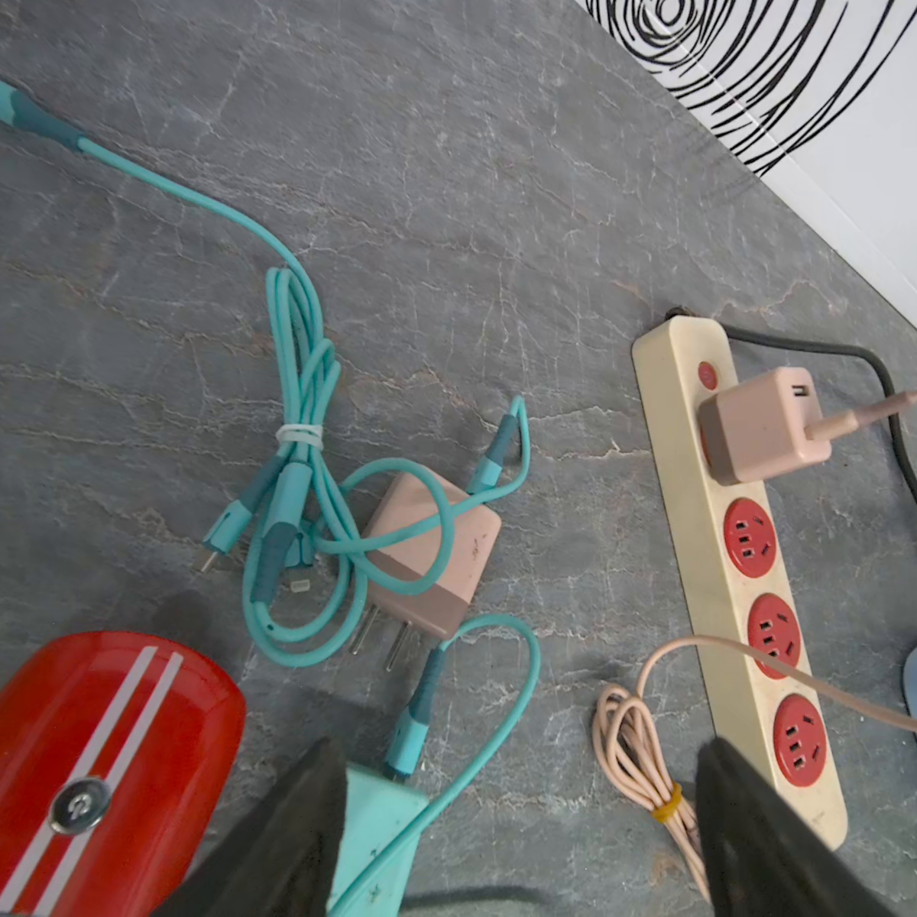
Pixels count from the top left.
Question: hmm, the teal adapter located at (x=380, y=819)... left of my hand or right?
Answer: It's left for the teal adapter located at (x=380, y=819).

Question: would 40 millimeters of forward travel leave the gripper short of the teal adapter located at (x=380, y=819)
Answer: no

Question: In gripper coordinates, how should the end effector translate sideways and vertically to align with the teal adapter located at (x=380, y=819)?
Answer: Go 42 millimeters to the left and 66 millimeters down.

